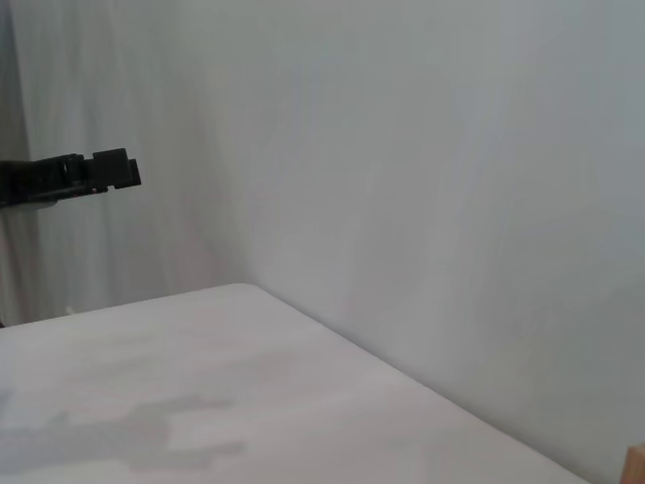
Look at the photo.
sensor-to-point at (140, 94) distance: 1.007 m.
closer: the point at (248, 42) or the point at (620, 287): The point at (620, 287).
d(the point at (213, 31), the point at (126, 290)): 0.572 m.
